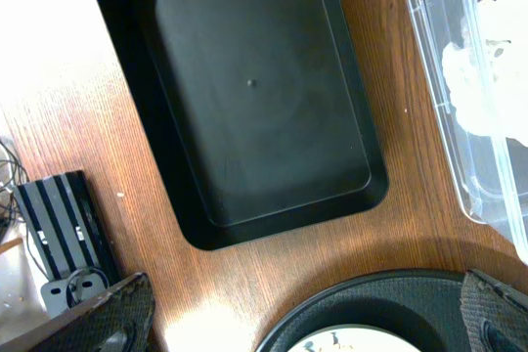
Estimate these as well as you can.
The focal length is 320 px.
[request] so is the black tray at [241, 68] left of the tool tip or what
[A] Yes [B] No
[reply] [A]
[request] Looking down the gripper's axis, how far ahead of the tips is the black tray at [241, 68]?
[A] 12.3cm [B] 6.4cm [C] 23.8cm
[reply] [C]
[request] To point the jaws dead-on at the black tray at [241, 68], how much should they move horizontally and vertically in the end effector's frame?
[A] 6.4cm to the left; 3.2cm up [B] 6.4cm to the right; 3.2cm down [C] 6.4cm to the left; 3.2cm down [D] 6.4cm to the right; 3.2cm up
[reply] [A]
